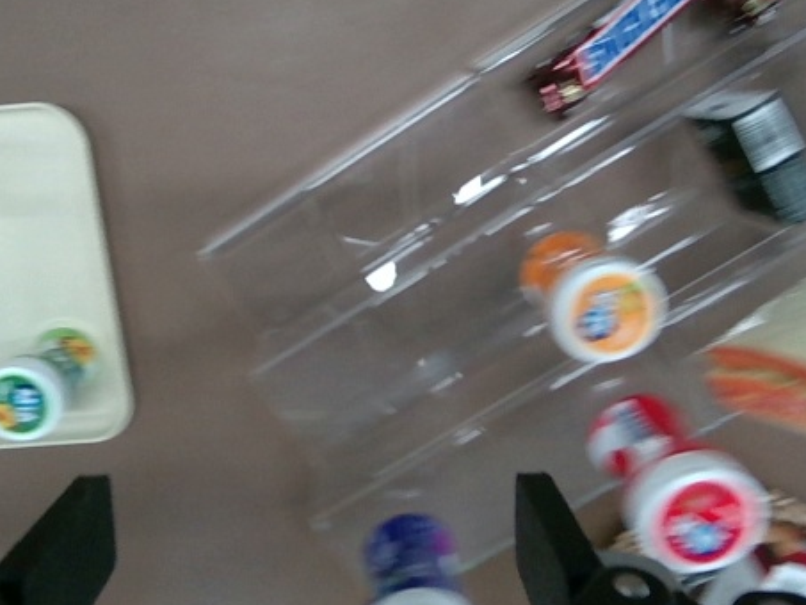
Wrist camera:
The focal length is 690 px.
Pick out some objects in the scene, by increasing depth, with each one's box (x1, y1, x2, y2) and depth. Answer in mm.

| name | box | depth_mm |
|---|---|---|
| small white-capped bottle | [587, 395, 770, 575] | 311 |
| small white-capped bottle | [520, 231, 667, 363] | 354 |

